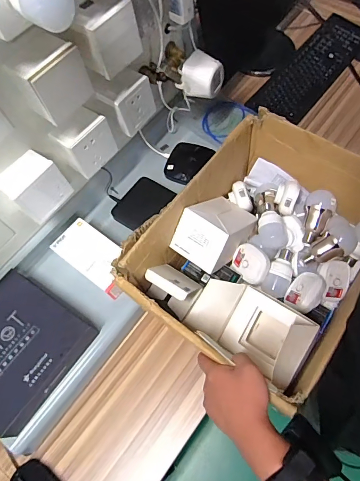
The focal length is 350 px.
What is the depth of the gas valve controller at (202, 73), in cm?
69.8
